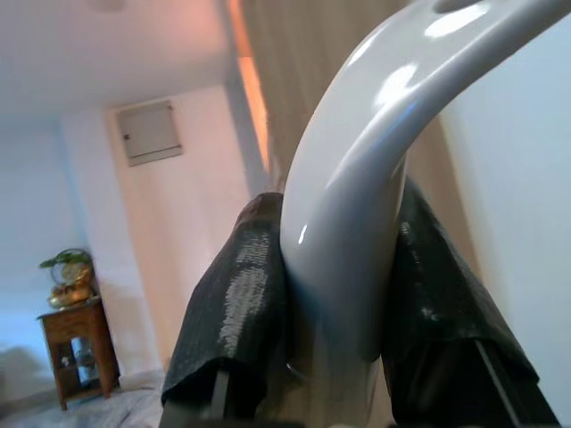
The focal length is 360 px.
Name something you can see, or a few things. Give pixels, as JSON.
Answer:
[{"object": "curved dustpan grip", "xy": [357, 205]}]

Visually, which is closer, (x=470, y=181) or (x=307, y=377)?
(x=307, y=377)

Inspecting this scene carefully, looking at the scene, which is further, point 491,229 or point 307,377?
point 491,229

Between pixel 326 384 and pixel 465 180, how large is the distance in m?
0.914

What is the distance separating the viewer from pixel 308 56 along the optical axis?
3.160ft

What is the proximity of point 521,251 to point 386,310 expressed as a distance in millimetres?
883

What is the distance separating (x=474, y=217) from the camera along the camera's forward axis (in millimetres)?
904

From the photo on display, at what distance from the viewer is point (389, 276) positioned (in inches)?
2.54

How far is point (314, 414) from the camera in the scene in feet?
0.249

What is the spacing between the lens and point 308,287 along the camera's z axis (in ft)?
0.210

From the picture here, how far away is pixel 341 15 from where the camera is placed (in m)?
0.945

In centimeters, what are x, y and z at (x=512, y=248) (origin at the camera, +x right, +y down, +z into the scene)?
(51.2, 9.1, 81.2)

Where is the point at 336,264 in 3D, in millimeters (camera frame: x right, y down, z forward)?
(9, 9, 61)

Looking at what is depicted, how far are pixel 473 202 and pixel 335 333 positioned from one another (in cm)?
94.3

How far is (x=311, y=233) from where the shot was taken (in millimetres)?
62

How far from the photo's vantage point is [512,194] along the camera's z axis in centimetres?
77.5
